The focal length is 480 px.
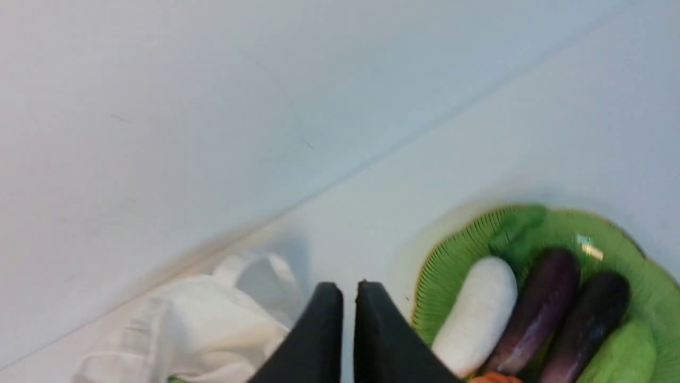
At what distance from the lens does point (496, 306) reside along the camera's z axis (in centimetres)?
42.1

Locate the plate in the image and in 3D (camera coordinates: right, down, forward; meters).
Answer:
(451,255), at (0.108, 0.057, 0.474)

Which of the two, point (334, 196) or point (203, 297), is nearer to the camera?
point (203, 297)

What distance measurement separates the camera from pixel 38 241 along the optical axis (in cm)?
41.4

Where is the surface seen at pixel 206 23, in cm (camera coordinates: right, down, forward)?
(-9.2, -11.9, 32.8)

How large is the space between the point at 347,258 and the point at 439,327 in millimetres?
125

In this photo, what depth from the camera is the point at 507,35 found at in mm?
530

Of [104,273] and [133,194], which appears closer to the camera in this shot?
[133,194]

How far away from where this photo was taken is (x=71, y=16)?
281 mm

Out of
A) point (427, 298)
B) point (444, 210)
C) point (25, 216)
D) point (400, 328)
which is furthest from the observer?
point (444, 210)

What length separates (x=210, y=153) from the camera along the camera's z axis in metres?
0.432

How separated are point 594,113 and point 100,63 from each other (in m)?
0.524

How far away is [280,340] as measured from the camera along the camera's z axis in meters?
0.453

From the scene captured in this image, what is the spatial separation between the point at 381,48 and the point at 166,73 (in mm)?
192

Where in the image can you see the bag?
[202, 324]

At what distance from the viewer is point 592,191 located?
525 mm

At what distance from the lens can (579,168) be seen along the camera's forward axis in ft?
1.773

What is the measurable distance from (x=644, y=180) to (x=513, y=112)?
15.9 cm

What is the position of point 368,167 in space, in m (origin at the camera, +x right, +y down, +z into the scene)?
(0.032, -0.036, 0.581)
